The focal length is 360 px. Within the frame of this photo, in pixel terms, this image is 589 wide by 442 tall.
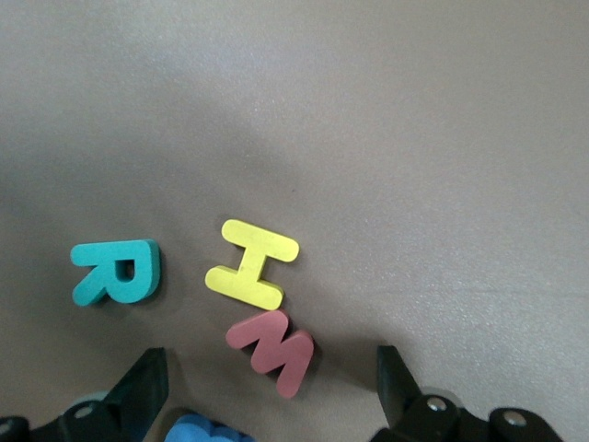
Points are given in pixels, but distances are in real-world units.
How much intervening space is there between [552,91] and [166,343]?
194 mm

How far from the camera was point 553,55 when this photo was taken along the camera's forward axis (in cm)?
14.8

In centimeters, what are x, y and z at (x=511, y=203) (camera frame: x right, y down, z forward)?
(8.9, -0.8, 14.6)

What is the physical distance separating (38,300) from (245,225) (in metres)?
0.098

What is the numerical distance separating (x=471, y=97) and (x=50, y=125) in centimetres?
18.2

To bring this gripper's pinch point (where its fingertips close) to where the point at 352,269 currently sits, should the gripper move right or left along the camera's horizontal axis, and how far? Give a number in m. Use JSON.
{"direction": "right", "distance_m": 0.034}

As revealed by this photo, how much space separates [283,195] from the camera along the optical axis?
0.150 m

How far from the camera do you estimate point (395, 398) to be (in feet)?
0.401

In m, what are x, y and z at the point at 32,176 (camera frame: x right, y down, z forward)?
(-0.115, -0.020, 0.154)

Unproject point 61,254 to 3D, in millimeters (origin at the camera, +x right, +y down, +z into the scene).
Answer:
(-102, 14, 152)

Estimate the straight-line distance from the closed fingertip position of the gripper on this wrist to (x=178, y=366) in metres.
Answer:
0.042

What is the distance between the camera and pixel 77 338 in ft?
0.495

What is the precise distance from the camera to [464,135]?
0.148m

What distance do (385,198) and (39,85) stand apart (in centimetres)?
15.9

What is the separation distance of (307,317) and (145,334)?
0.226 feet

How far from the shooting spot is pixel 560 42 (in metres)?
0.149

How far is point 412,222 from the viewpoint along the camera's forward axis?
14.7cm

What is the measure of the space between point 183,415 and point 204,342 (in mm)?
32

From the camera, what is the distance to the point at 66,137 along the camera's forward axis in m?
0.154

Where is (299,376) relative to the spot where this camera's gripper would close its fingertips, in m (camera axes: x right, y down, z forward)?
(0.012, 0.000, -0.025)

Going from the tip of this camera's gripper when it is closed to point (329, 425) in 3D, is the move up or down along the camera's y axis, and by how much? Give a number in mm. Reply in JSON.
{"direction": "down", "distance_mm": 24}

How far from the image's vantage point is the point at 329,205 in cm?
14.9
